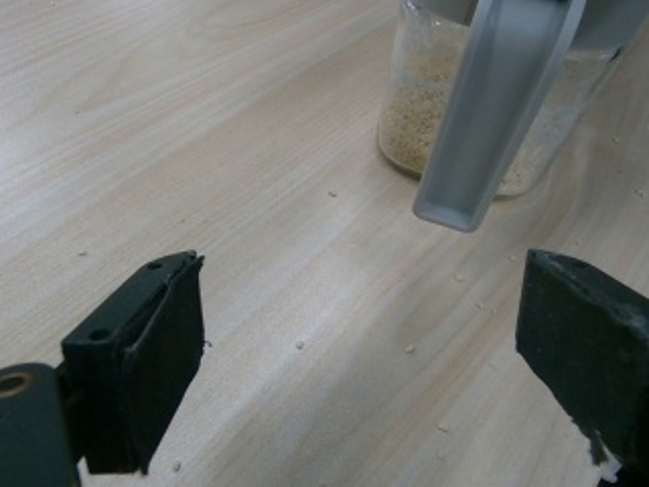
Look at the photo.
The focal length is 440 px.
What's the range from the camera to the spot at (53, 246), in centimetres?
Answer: Depth: 15.3 cm.
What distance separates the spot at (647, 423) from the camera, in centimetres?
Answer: Around 6.5 cm.
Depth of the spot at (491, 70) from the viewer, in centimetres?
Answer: Depth: 10.6 cm.
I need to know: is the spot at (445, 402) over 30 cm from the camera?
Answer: no
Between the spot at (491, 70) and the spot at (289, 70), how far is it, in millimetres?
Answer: It's about 138 mm.
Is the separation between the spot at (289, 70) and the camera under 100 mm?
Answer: no
